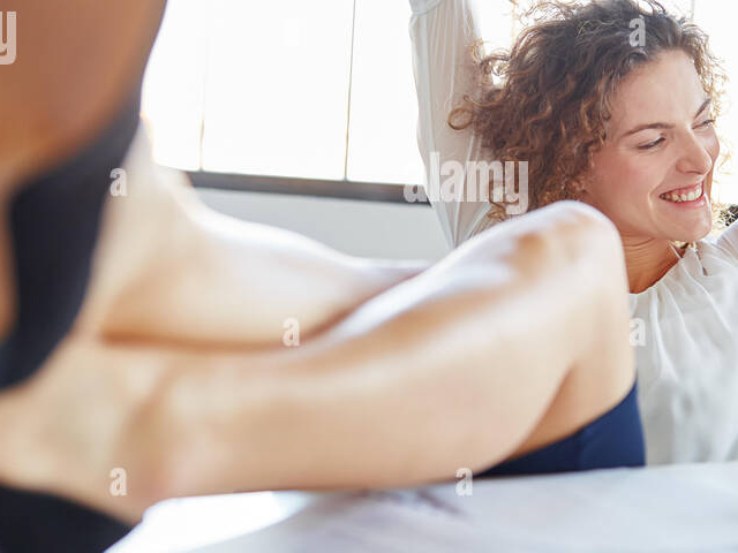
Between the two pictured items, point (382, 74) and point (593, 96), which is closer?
point (593, 96)

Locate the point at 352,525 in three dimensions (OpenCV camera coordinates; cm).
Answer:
(-1, 13, 61)

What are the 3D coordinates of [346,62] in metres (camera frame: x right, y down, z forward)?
(-0.06, -0.54, 2.88)

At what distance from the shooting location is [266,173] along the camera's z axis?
9.94ft

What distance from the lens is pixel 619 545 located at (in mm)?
594

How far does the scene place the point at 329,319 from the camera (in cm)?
60

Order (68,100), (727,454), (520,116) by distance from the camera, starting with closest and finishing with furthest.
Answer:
(68,100) → (727,454) → (520,116)

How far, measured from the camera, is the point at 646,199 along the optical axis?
4.07 feet

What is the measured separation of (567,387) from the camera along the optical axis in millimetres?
631

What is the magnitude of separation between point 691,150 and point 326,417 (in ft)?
2.81

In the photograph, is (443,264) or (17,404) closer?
(17,404)

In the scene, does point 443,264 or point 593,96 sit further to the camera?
point 593,96

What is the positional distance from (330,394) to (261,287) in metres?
0.09

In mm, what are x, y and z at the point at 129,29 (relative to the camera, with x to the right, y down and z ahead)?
(-94, -98, 458)

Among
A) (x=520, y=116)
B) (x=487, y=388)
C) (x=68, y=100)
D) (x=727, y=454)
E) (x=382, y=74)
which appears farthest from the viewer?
(x=382, y=74)

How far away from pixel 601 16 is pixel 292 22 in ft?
5.57

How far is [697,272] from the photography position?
125 cm

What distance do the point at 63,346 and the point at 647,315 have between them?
0.82m

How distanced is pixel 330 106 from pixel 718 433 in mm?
1964

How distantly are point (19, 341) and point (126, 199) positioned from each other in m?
0.08

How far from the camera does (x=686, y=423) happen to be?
1101 millimetres

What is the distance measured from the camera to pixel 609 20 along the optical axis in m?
1.37

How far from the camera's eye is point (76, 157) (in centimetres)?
44
